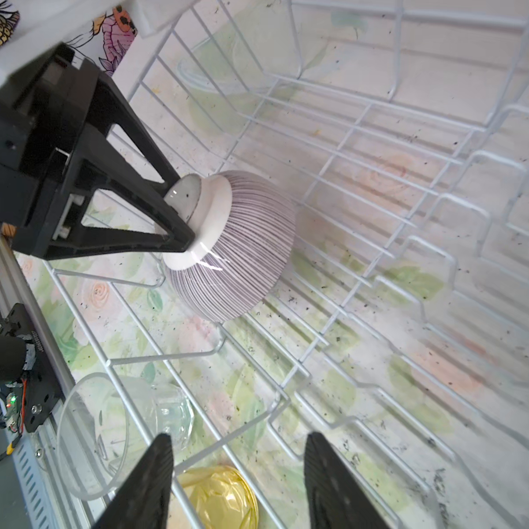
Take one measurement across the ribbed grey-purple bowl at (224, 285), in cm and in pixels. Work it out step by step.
True size ≈ 9.9 cm
Opposite edges: (199, 315), (273, 184)
Size in the image = √((273 - 199)² + (315 - 184)²) = 150 px
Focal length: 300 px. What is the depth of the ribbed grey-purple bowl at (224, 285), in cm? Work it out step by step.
Depth = focal length · true size / size in the image = 300 · 9.9 / 150 = 19.8 cm
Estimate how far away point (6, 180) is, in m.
0.12
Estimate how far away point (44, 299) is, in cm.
46.6
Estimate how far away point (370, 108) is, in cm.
28.0
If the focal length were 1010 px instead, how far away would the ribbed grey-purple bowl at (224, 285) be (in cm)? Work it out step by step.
Depth = focal length · true size / size in the image = 1010 · 9.9 / 150 = 66.7 cm
